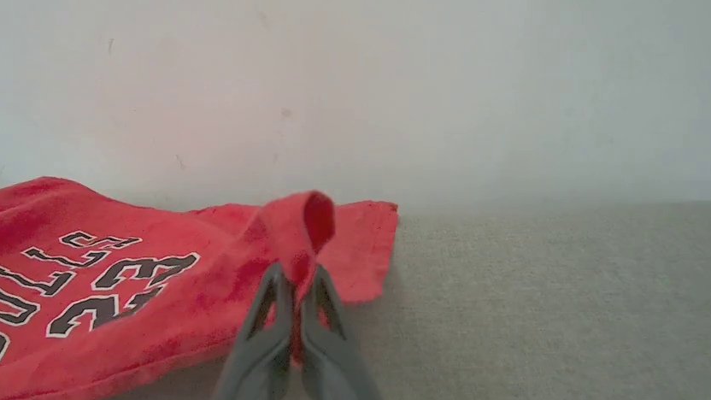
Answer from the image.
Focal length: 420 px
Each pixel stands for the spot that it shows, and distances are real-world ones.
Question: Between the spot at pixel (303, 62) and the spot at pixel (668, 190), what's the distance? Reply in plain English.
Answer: From the spot at pixel (303, 62) to the spot at pixel (668, 190) it is 40.4 centimeters.

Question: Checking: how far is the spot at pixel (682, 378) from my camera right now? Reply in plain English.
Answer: The depth at the spot at pixel (682, 378) is 22.3 centimeters.

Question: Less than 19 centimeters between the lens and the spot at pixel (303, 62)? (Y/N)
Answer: N.

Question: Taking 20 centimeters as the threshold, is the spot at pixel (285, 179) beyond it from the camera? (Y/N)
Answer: Y.

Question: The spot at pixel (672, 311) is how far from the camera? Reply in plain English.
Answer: The z-distance from the camera to the spot at pixel (672, 311) is 26.1 centimeters.

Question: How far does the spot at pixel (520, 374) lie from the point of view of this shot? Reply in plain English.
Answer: The spot at pixel (520, 374) is at a depth of 22.3 centimeters.

